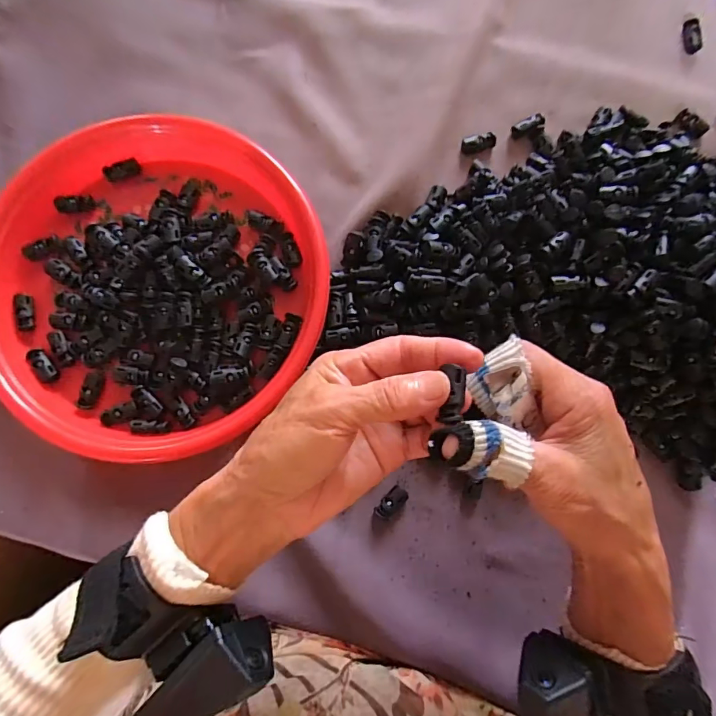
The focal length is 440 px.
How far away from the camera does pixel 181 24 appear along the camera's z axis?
0.386 m

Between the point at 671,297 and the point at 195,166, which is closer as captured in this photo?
the point at 671,297

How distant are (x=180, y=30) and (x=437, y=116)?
22.9 centimetres

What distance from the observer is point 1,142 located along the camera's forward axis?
0.374 meters

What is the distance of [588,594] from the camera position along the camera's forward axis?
0.745 ft

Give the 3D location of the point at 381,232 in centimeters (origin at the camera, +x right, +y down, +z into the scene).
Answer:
(1.8, -9.6, 34.4)

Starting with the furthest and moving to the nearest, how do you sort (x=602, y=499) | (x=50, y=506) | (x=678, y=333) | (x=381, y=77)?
(x=381, y=77), (x=50, y=506), (x=678, y=333), (x=602, y=499)

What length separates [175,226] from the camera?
0.345 meters

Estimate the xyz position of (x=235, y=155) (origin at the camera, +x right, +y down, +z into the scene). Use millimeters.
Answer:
(-96, -158, 355)

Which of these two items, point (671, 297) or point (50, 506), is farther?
point (50, 506)

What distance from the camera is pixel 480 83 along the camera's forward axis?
14.97 inches

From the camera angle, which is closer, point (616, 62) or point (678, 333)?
point (678, 333)

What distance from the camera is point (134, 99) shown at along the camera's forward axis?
38.0 cm

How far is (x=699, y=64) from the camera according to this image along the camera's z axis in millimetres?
387

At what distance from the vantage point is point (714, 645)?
0.315 meters

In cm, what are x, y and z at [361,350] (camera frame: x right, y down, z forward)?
(0.2, -0.4, 22.7)

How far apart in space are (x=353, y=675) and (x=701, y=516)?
281mm

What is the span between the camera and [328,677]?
282 millimetres

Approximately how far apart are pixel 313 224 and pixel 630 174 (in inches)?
9.43

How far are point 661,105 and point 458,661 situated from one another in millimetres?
478

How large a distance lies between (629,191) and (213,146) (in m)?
0.320

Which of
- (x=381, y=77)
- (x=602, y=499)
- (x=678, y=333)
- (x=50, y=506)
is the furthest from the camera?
(x=381, y=77)

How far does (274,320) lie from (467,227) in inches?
6.38
